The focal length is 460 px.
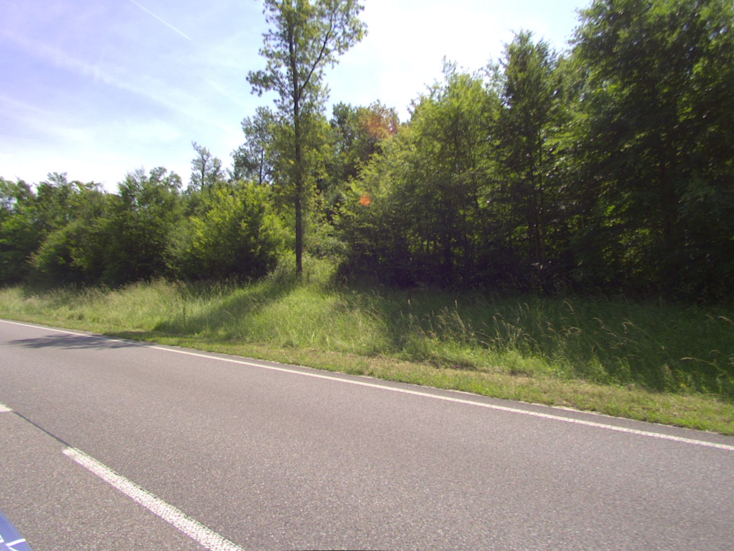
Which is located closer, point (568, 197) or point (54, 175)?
point (568, 197)

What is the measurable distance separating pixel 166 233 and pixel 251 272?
896cm

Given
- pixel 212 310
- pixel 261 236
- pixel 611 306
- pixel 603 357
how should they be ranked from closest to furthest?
pixel 603 357 → pixel 611 306 → pixel 212 310 → pixel 261 236

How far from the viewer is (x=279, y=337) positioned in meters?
12.3

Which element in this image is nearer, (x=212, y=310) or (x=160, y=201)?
(x=212, y=310)

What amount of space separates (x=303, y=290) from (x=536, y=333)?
32.9ft

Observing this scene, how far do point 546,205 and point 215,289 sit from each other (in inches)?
597

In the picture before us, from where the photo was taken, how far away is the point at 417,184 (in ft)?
48.8

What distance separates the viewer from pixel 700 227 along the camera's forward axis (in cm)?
1160

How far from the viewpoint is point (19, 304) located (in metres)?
27.4

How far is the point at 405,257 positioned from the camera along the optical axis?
17.9 m

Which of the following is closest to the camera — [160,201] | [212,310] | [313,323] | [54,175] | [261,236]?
[313,323]

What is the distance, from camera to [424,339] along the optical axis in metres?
9.54

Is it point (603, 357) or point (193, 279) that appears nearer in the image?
point (603, 357)

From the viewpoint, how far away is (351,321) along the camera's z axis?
13.4 metres

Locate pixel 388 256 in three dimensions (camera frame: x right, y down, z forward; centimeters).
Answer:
(82, -71, 1780)

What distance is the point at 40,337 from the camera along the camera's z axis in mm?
13113

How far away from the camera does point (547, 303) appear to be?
11894 millimetres

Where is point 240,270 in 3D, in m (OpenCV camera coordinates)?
(-6.54, -0.24, 23.23)

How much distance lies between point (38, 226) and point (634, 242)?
53957mm

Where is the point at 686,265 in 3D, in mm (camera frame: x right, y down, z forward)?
(7252, -229, 10825)

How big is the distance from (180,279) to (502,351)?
2087 cm

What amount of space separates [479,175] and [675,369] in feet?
24.2
